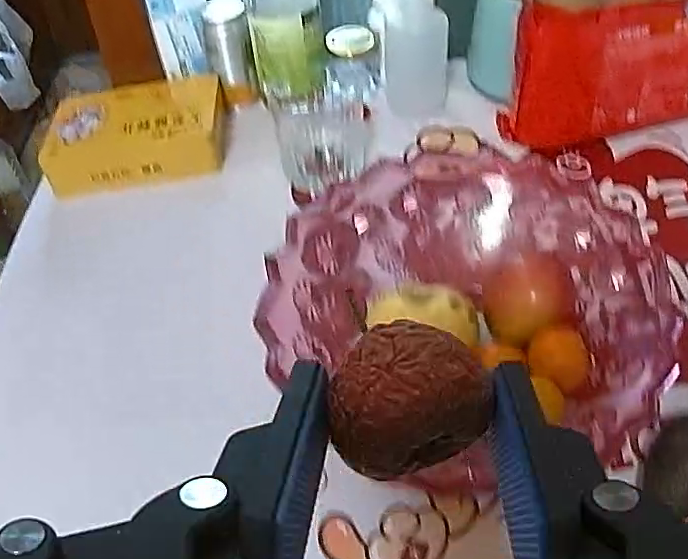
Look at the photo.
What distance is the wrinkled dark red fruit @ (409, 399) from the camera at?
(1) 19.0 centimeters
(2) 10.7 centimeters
(2)
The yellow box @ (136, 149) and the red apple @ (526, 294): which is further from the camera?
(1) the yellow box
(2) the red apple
(1)
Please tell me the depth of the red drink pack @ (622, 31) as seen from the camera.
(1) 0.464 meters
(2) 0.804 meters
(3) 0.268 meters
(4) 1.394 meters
(1)
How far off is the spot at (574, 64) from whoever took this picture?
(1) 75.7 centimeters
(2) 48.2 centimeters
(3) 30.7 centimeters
(2)
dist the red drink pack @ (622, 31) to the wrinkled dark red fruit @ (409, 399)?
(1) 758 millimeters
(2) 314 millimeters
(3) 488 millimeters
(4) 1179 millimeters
(3)
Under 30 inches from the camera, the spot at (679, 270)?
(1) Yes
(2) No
(1)
